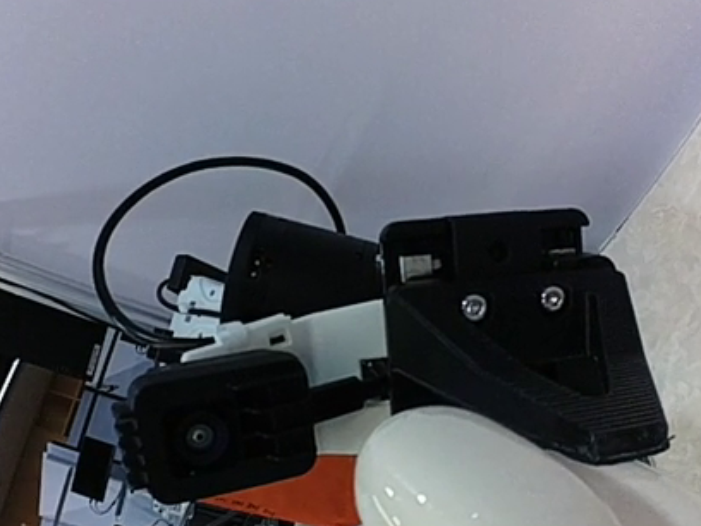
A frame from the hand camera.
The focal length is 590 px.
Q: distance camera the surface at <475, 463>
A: It's roughly 2.5 inches from the lens.
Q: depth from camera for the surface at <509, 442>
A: About 2.7 inches from the camera.
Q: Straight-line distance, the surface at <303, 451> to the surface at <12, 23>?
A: Around 21.2 inches.
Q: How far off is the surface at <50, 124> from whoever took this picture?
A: It's about 21.9 inches away.
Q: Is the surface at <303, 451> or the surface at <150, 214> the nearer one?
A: It's the surface at <303, 451>.
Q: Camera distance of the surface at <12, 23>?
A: Estimated at 18.9 inches.
